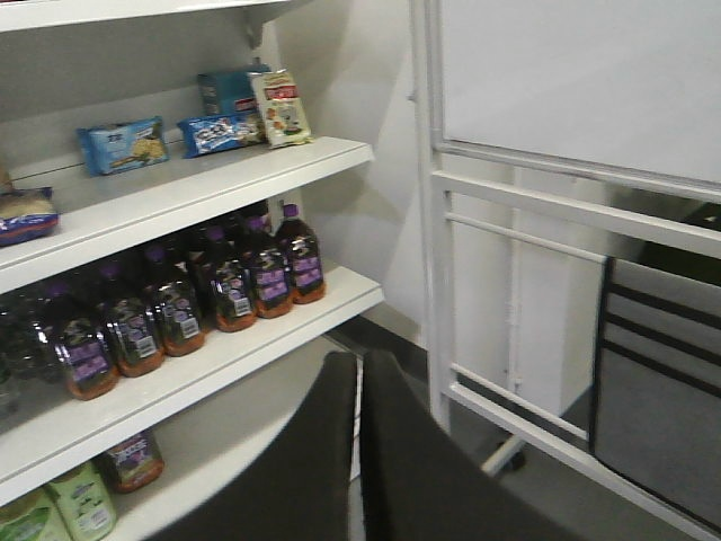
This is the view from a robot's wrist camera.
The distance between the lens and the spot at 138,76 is 43.2 inches.
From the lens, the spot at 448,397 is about 37.2 inches away.
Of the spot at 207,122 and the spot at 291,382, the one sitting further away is the spot at 291,382.
